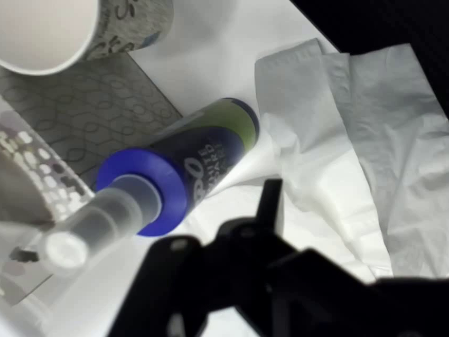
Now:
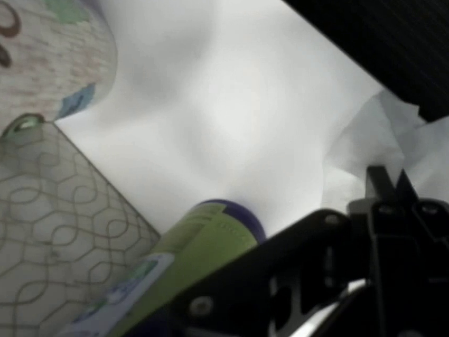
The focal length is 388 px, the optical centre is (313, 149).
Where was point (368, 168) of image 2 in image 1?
moved
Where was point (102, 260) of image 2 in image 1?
[159, 127]
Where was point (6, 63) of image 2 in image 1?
[132, 15]
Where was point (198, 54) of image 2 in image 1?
[220, 17]
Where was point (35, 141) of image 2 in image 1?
[121, 58]
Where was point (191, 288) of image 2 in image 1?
on the gripper
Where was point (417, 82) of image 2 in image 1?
hidden
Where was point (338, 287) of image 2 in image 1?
on the gripper
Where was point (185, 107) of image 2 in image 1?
[209, 48]
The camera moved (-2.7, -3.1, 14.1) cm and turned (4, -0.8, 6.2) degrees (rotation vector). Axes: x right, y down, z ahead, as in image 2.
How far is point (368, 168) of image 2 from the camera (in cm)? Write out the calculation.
In image 1: it moved, so can't triangulate
Estimated depth ≈ 16.7 cm
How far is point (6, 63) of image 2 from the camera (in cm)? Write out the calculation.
In image 1: (132, 15)
Lens distortion: small
With the camera's turn undone = (132, 15) rotated by (-4, 0.8, -6.2) degrees = (130, 65)
Disparity in x = 130 − 6 = 124 px
Pixels from centre = 130 − 313 = -183 px
Depth = (focal length × move right − pixels from centre × move ahead) ÷ disparity = (388 × (-2.7) − (-183) × 14.1) ÷ 124 = (-1047.6 − (-2580.3)) ÷ 124 = 1532.7 ÷ 124 = 12.4 cm
